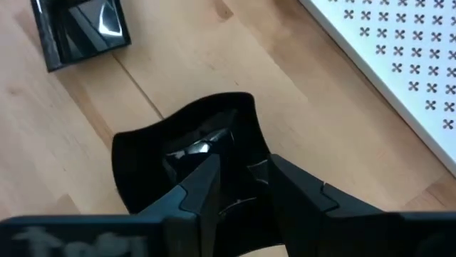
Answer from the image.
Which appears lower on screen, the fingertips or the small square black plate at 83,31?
the fingertips
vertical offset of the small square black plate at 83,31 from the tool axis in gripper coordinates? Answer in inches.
up: 2.4 inches
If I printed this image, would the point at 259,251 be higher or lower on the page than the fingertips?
lower
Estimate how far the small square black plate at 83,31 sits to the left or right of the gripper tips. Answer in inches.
left: 4.4 inches
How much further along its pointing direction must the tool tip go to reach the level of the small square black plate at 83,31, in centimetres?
about 7.7 centimetres
